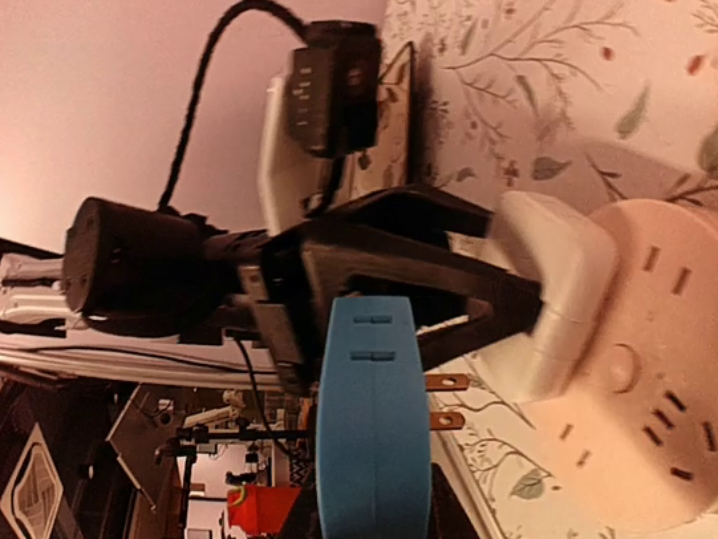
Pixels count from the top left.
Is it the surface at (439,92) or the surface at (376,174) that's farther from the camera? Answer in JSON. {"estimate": "surface at (376,174)"}
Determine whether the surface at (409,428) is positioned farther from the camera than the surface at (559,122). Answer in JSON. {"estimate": false}
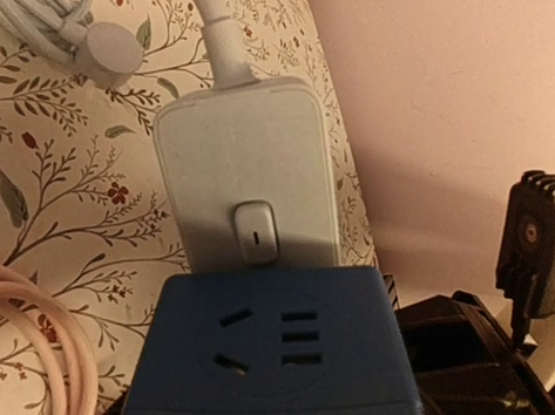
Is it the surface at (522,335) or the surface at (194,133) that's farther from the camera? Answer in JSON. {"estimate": "surface at (522,335)"}
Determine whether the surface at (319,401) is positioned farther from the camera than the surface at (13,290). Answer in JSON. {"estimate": false}
